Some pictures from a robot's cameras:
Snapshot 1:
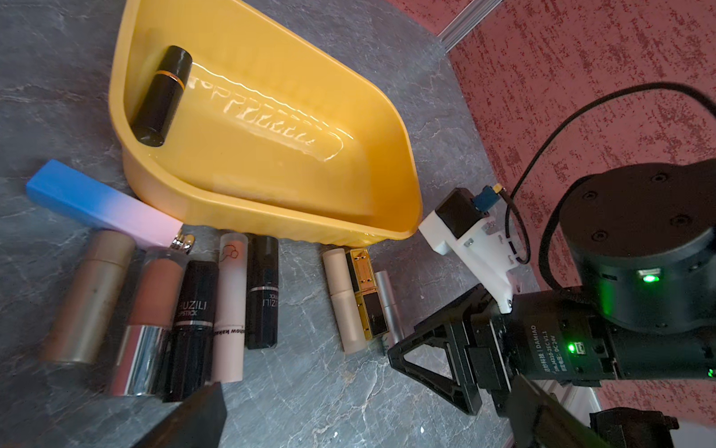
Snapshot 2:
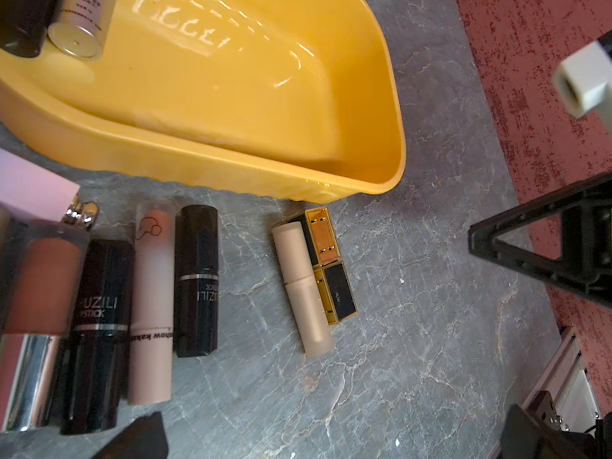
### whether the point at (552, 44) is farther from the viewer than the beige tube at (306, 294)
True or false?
True

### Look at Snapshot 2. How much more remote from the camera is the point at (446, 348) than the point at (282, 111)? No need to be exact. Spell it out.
Sixty-seven millimetres

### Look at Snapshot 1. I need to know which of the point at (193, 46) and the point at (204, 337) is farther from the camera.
The point at (193, 46)

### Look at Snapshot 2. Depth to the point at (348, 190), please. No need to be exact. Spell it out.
Two hundred twenty-three millimetres

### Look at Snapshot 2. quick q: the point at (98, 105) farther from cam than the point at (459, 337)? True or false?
False

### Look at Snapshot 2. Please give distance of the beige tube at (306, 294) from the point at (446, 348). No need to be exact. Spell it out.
One hundred ninety-six millimetres

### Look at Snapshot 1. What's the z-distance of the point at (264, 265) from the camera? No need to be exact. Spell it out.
Two hundred twenty-five millimetres

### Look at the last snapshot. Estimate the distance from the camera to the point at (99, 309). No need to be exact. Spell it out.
One hundred sixty-four millimetres

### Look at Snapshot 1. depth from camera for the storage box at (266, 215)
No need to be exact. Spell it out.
One hundred eighty-nine millimetres

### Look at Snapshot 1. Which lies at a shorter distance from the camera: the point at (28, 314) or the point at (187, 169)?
The point at (28, 314)

